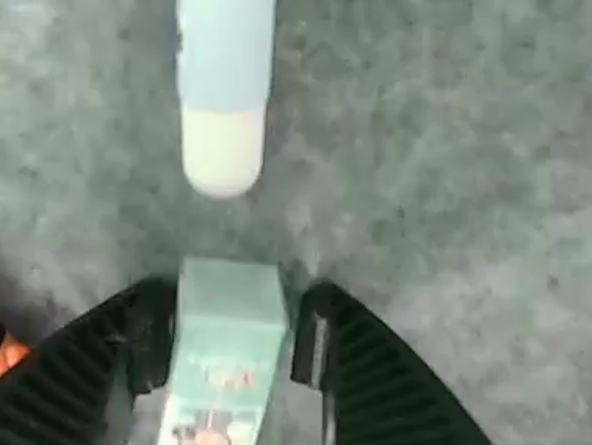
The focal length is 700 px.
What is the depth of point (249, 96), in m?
0.092
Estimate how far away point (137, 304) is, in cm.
11.3
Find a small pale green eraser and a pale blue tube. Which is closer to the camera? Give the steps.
Small pale green eraser: pixel (216, 417), depth ≈ 11.2 cm
Pale blue tube: pixel (226, 2), depth ≈ 8.5 cm
Compare the depths: 8.5 < 11.2
Answer: pale blue tube
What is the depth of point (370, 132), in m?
0.105
